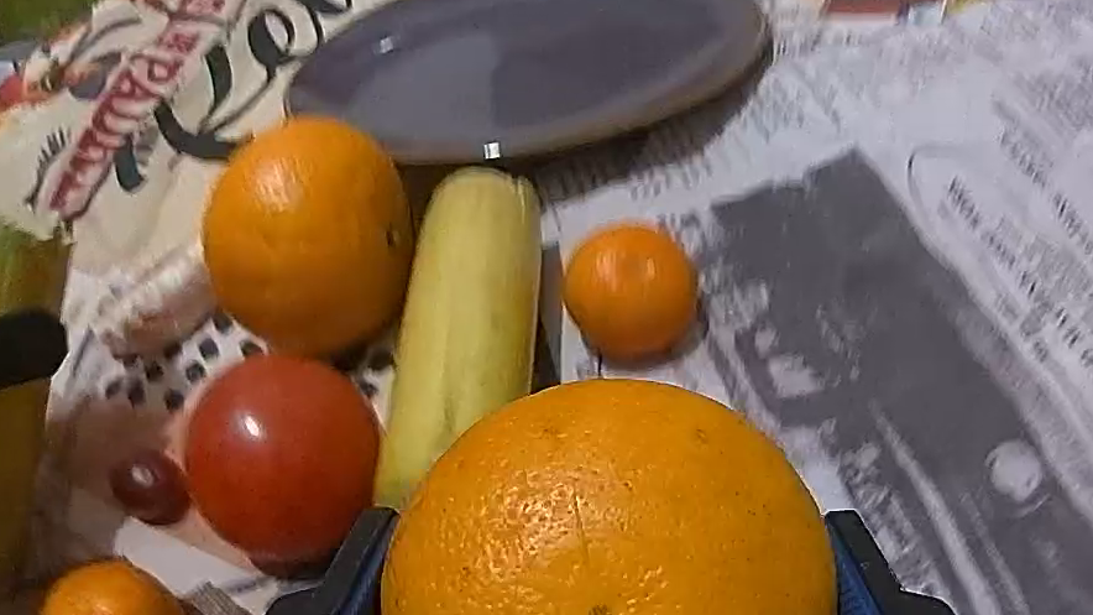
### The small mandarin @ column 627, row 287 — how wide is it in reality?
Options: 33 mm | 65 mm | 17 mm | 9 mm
33 mm

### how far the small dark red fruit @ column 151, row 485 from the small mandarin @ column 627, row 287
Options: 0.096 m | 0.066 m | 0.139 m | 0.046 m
0.139 m

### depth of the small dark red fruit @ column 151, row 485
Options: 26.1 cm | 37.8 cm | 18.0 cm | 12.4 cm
18.0 cm

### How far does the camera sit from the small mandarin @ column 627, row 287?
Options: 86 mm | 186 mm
186 mm

